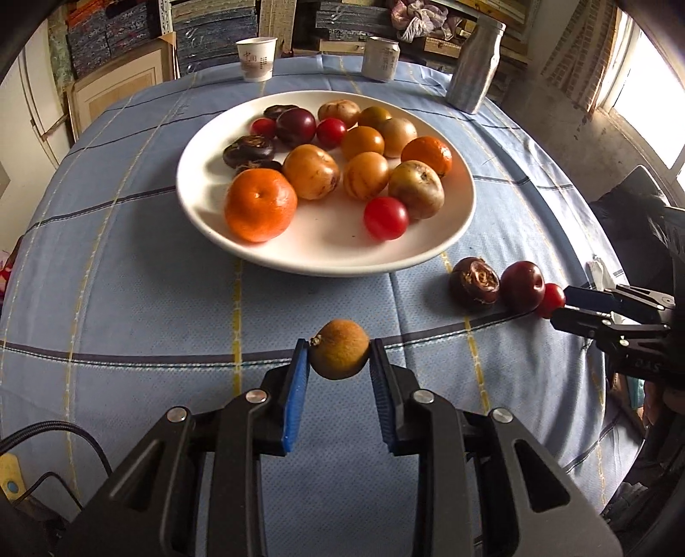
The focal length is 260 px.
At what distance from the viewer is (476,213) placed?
23.2 cm

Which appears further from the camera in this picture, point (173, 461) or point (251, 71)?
point (251, 71)

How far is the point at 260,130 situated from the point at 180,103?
0.878 ft

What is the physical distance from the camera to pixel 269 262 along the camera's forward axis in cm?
13.6

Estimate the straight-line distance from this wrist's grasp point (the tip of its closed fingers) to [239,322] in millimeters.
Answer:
69

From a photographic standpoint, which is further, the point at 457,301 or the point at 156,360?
the point at 457,301

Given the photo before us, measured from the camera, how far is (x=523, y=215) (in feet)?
0.803

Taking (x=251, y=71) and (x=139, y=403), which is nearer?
(x=139, y=403)

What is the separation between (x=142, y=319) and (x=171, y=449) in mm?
137

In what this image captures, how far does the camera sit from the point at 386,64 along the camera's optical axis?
1.157 ft

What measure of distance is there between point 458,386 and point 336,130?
236 millimetres

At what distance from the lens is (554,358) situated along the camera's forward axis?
0.540ft

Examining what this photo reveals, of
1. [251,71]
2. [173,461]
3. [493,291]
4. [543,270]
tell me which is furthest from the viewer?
[251,71]

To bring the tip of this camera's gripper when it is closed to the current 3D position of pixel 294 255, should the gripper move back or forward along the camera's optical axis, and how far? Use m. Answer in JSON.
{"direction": "forward", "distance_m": 0.035}

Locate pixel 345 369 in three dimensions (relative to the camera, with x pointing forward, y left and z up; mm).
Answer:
(111, -3, -38)

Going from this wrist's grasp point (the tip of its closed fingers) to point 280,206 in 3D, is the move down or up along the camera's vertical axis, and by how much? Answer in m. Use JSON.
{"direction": "up", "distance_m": 0.080}

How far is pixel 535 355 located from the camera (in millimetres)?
165

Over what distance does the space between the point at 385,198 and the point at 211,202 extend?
131mm

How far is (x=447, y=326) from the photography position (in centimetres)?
17.1

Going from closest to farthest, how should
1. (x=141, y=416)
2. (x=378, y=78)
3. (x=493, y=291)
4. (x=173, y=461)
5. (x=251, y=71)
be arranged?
(x=173, y=461), (x=141, y=416), (x=493, y=291), (x=251, y=71), (x=378, y=78)

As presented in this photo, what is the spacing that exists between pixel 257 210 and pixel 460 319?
0.154 metres

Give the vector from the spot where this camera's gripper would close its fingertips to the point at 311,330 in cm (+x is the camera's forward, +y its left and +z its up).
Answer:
(3.0, 1.7, 0.5)

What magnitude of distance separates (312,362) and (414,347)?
77 millimetres

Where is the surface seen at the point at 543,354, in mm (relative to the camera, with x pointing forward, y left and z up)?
(166, -171, -60)

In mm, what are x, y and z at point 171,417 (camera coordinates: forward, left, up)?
(63, 52, -43)

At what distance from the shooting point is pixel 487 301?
163mm

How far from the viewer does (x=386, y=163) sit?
18.4cm
